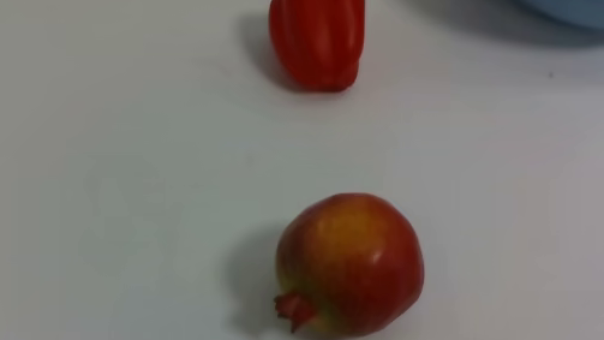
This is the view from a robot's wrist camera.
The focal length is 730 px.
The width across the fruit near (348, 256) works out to seventy-seven millimetres.
